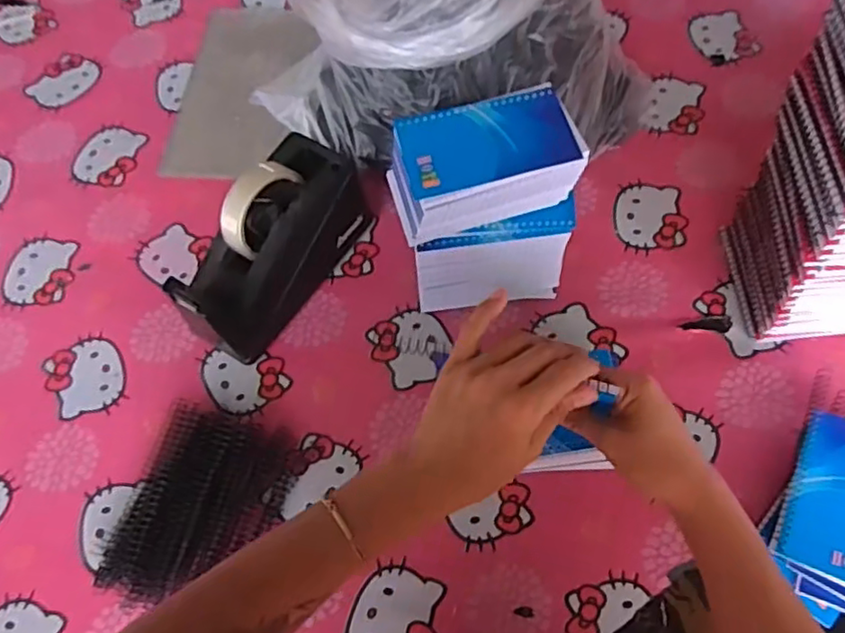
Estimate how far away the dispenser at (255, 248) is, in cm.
59.7
